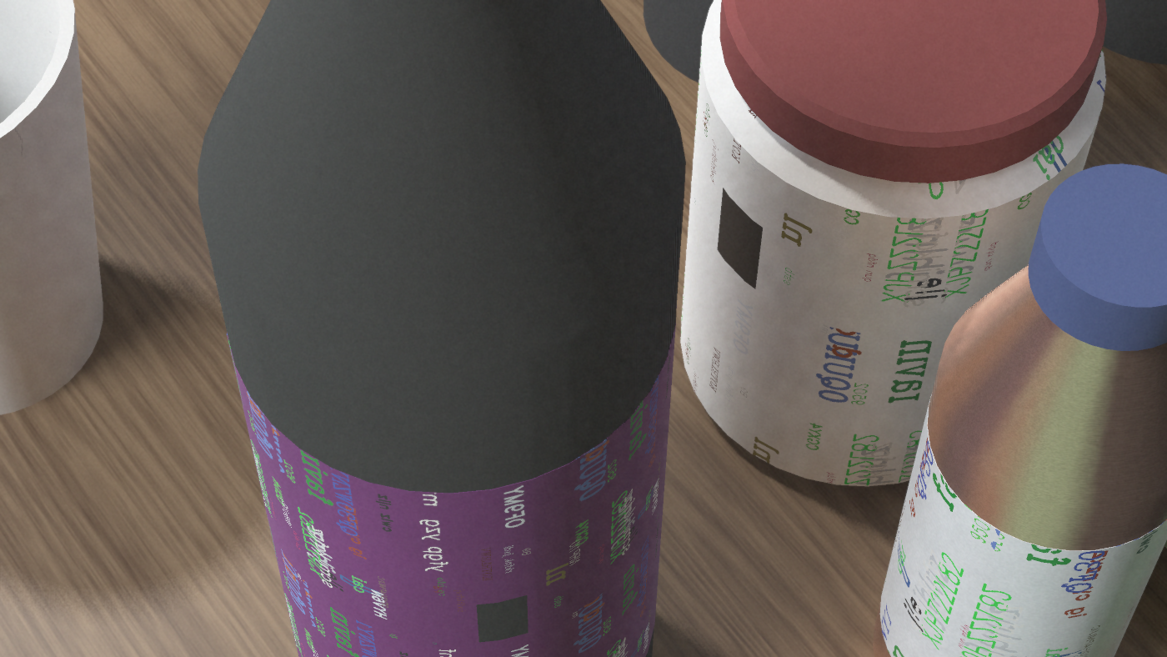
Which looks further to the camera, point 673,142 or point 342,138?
point 673,142

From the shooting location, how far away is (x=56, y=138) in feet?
1.57

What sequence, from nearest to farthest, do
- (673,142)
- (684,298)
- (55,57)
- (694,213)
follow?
(673,142), (55,57), (694,213), (684,298)

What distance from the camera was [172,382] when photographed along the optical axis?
55.3 cm

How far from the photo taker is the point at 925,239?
0.45 m

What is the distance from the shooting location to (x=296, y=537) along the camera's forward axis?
0.40 m

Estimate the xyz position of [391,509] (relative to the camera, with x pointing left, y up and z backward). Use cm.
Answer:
(3.1, -2.9, -37.0)

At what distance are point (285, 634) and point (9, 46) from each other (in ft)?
0.49

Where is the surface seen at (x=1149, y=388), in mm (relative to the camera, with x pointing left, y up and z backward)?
(-98, -10, -395)

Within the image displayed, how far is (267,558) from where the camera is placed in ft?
1.73

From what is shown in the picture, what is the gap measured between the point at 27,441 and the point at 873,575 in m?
0.20

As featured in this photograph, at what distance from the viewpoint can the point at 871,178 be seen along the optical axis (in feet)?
1.46

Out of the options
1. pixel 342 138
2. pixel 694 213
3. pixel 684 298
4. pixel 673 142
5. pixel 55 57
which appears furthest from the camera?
pixel 684 298

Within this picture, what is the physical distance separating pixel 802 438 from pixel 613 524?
131 mm

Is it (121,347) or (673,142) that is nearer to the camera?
(673,142)

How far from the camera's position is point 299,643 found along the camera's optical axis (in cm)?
45.5

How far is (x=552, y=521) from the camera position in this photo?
1.244 feet

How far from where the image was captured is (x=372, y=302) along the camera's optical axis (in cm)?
32.8

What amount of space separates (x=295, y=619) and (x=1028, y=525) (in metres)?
0.14

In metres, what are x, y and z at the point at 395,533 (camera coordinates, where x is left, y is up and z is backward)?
(0.031, -0.034, -0.376)

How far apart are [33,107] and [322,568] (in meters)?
0.12

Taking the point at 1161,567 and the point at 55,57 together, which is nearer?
the point at 55,57

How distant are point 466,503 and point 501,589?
31 mm
